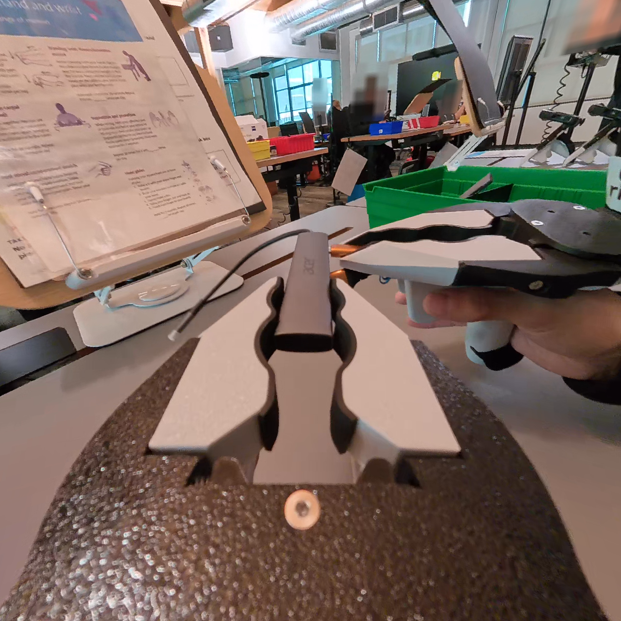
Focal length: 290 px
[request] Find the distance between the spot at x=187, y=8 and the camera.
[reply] 461.1 centimeters.
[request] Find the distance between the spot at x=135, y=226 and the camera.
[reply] 30.2 centimeters.
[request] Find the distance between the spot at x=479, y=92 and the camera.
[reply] 92.7 centimeters.
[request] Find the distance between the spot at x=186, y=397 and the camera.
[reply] 7.4 centimeters.
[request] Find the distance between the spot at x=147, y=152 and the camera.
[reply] 32.7 centimeters.
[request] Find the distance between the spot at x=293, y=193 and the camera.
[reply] 246.9 centimeters.
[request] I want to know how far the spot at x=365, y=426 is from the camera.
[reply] 6.8 centimeters.
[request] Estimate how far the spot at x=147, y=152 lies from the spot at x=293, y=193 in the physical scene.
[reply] 229.3 centimeters.
